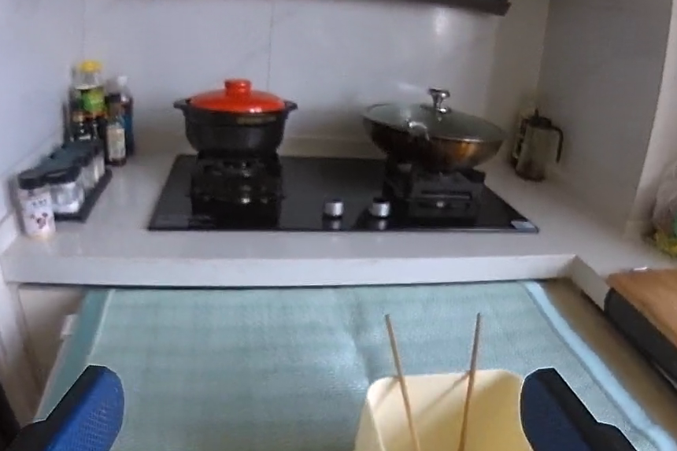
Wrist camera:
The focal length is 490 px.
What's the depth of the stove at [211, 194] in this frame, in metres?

~0.937 m

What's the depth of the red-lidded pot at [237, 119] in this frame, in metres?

~0.892 m

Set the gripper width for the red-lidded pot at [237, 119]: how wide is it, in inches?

~7.9 in

